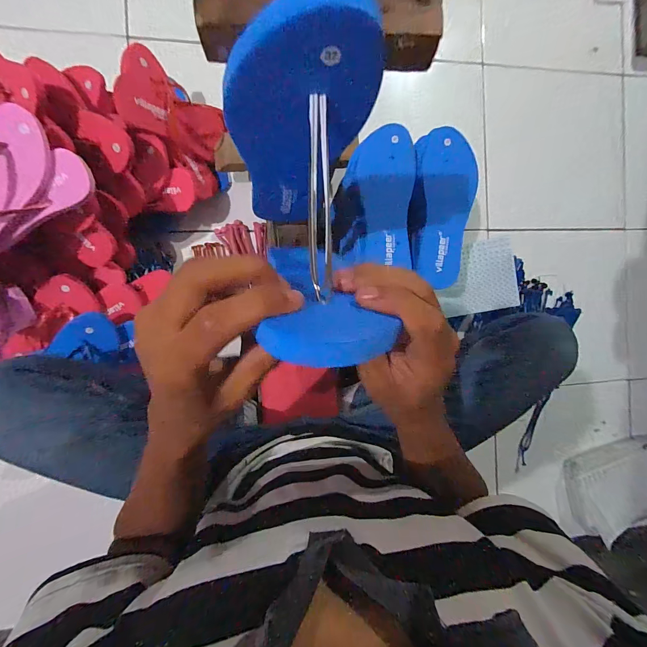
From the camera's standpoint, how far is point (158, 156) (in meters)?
0.554

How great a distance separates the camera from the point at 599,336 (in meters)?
0.843

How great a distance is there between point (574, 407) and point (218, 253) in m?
0.931

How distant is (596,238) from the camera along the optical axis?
0.829 meters

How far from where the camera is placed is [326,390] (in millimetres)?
347

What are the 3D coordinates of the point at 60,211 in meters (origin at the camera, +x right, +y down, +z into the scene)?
(-0.364, -0.155, 0.446)

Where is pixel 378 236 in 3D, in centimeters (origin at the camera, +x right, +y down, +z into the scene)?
(8.3, -13.2, 49.0)

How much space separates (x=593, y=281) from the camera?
2.700 feet

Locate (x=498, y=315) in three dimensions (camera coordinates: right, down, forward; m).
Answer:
(0.381, -0.018, 0.703)

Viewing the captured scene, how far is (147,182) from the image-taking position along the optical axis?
56.4 cm

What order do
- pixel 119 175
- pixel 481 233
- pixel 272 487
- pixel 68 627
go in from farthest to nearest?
pixel 481 233 → pixel 119 175 → pixel 272 487 → pixel 68 627

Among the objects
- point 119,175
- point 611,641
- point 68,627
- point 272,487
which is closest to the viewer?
point 611,641

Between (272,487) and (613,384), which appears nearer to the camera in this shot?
(272,487)

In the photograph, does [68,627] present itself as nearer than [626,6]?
Yes

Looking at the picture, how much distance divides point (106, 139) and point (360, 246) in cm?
42.8

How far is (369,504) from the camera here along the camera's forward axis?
0.284 meters

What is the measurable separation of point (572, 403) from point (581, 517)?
28.2 cm

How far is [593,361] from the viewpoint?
0.875 m

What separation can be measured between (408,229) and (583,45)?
2.746ft

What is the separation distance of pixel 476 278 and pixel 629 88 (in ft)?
2.107

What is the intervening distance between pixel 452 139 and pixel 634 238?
62.5cm

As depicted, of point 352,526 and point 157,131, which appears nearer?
point 352,526

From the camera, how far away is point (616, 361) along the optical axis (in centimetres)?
81.8
